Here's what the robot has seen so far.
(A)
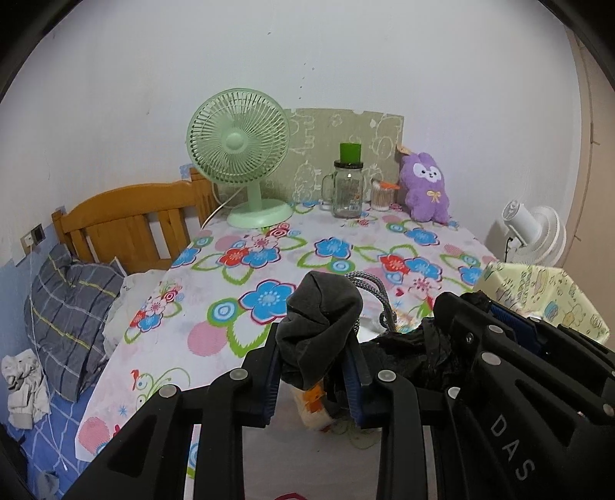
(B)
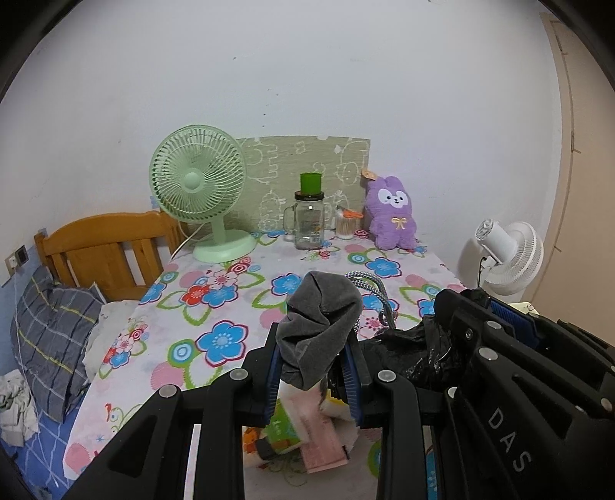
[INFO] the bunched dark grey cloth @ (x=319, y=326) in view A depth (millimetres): 101
